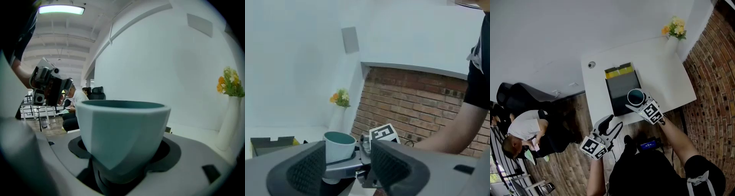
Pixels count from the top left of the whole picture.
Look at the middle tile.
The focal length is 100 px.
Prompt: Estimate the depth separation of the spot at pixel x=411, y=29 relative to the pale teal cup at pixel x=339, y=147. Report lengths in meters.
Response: 0.547

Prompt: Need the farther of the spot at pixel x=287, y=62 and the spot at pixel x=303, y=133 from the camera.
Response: spot at pixel x=303, y=133

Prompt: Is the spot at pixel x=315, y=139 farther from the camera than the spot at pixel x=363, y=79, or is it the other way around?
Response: spot at pixel x=363, y=79

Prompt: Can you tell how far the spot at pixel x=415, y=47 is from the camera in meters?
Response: 0.707

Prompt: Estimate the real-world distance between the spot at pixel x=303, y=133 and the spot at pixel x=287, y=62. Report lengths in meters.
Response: 0.456

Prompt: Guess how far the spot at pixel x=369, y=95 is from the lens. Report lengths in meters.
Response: 0.932

